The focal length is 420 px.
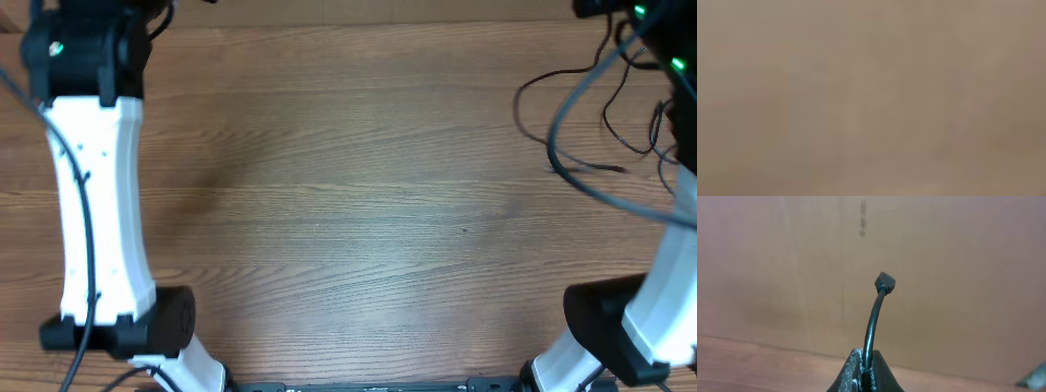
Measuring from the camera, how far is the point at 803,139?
43.8 cm

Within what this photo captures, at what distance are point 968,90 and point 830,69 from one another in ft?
0.594

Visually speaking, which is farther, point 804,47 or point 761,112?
point 761,112

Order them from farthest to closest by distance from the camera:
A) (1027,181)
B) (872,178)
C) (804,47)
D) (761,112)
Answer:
(1027,181), (872,178), (761,112), (804,47)

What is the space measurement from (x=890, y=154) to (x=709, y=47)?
0.834 feet

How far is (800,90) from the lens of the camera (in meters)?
0.399

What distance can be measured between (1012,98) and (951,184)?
0.521 feet

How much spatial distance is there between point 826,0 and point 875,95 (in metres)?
0.125

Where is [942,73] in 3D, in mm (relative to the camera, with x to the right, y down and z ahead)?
(77, -27, 456)

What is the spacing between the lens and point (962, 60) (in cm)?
45.5

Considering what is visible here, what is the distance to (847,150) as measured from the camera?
0.475 metres

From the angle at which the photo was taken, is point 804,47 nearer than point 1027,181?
Yes

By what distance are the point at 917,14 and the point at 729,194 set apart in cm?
27.6

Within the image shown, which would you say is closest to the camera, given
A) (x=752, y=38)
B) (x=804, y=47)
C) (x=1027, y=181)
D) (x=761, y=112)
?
(x=752, y=38)

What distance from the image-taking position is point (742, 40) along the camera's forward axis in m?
0.346

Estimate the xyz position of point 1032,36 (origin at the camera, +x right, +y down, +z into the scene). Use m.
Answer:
(0.182, -0.069, 0.472)

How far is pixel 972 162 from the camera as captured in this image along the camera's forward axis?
23.02 inches

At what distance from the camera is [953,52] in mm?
443

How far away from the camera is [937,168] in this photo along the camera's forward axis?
22.11 inches

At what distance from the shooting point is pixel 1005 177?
645mm

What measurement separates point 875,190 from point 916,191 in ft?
0.230

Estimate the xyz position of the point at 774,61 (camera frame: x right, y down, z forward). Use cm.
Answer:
(-8.6, -3.2, 36.9)
